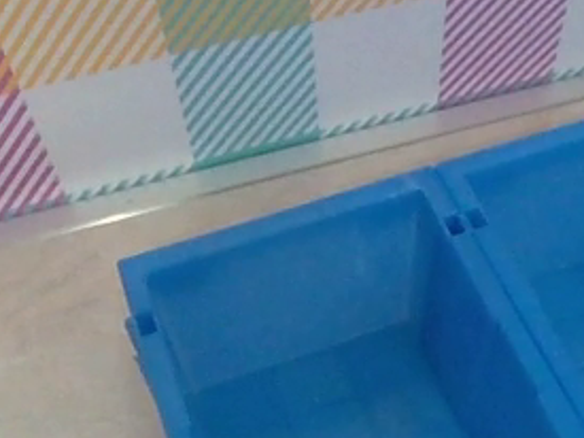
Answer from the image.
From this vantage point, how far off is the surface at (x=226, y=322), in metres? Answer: 0.410
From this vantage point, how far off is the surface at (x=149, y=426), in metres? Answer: 0.441
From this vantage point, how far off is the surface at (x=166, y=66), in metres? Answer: 0.513
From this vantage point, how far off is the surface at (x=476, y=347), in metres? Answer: 0.373
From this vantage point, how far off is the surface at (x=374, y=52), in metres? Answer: 0.548
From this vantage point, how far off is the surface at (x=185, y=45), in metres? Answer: 0.505
